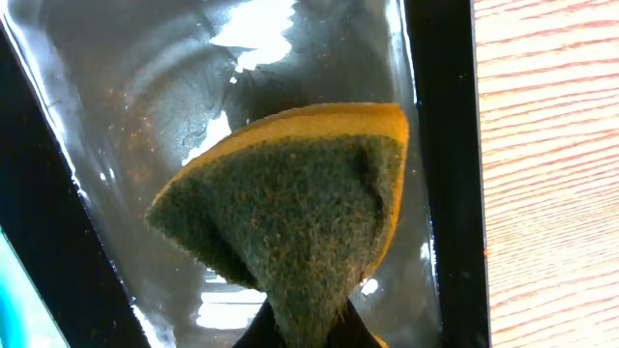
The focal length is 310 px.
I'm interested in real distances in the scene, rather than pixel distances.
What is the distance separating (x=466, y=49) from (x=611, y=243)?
0.187 meters

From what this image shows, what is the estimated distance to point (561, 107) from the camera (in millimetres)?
174

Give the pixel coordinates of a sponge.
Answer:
(290, 203)

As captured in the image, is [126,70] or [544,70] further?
[544,70]

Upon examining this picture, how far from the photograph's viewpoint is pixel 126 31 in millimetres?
135

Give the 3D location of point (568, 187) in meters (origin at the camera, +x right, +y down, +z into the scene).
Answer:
(0.159, 0.009, 0.188)

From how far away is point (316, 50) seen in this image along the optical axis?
147 mm

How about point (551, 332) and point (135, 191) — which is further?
point (551, 332)

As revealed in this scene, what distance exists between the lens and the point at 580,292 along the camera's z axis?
21.2 cm

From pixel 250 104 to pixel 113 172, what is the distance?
0.242ft

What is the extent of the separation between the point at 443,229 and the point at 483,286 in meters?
0.033

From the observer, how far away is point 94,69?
0.449ft

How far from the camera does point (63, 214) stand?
0.140 m

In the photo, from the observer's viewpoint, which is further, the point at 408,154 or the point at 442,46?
the point at 408,154

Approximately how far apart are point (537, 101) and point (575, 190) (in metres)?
0.065

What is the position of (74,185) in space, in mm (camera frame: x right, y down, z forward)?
(-110, 6, 148)

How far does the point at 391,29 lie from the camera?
0.147 meters

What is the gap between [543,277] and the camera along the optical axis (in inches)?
8.07
